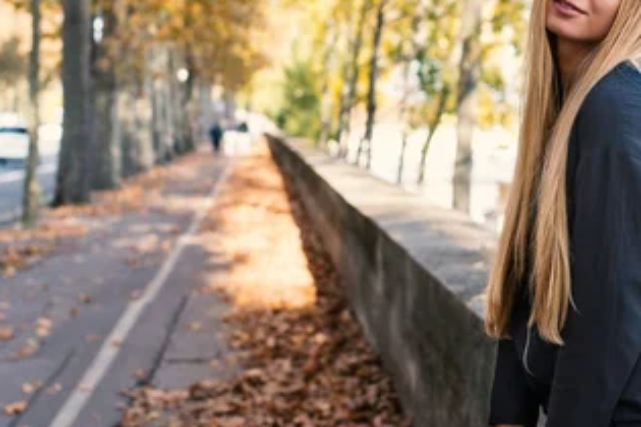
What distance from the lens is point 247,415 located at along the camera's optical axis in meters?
8.37

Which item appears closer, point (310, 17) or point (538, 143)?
point (538, 143)

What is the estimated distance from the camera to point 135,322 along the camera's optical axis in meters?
12.4

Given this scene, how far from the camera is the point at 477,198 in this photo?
69.2 metres

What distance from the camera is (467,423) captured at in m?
5.47

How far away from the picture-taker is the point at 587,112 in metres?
2.34

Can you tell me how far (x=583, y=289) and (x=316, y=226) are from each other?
1706 centimetres

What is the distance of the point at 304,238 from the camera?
20.6m

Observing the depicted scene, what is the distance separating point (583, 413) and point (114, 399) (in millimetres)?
7002

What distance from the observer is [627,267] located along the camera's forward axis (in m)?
2.28

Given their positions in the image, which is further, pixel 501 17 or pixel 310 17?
pixel 310 17

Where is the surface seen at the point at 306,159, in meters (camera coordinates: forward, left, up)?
(25.77, 0.28, 1.03)

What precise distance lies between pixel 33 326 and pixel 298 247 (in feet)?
25.8

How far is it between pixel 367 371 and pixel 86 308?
4901 mm

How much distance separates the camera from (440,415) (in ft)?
20.3

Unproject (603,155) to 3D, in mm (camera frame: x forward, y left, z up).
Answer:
(2283, -474, 97)

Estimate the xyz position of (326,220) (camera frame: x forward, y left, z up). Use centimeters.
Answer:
(1645, -7, -9)

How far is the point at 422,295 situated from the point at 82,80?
66.9 feet

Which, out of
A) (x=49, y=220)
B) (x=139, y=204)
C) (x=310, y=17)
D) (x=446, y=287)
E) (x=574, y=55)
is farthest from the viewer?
(x=310, y=17)

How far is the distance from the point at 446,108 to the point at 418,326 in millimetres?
23720

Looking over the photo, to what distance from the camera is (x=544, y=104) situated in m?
2.59

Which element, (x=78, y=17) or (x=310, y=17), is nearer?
(x=78, y=17)

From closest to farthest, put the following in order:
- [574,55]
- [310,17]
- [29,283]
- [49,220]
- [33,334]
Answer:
[574,55]
[33,334]
[29,283]
[49,220]
[310,17]
